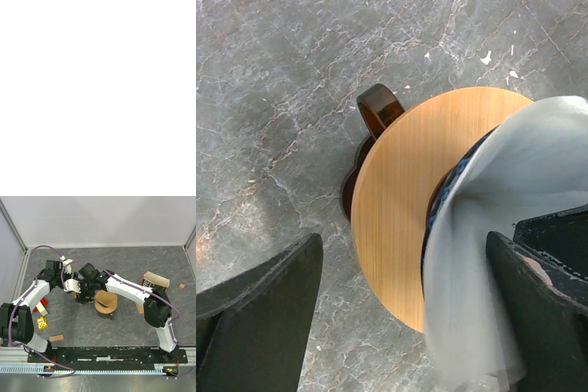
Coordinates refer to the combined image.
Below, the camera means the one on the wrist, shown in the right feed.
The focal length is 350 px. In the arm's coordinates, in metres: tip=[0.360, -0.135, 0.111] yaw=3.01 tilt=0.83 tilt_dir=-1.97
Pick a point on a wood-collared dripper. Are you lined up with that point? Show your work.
Wood-collared dripper: at (398, 205)
Going straight down, the gripper lands at: (398, 237)
Gap right in the image: about 0.000 m
Gap up in the image: about 0.014 m
Image right, in the arm's axes = (cos(yaw), sin(yaw)) = (cos(3.01), sin(3.01)) = (-0.991, 0.131)
Image up, in the arm's axes = (-sin(yaw), cos(yaw)) = (-0.131, -0.991)
Move = gap right * image right + gap up * image up = 0.000 * (-0.991, 0.131) + 0.014 * (-0.131, -0.991) = (-0.002, -0.014) m
New position = tip + move = (0.360, -0.135) + (-0.002, -0.014) = (0.358, -0.149) m
Length of the move = sqrt((-0.002)^2 + (-0.014)^2) = 0.014 m
Lined up (within 0.02 m)? 0.014 < 0.02, so yes
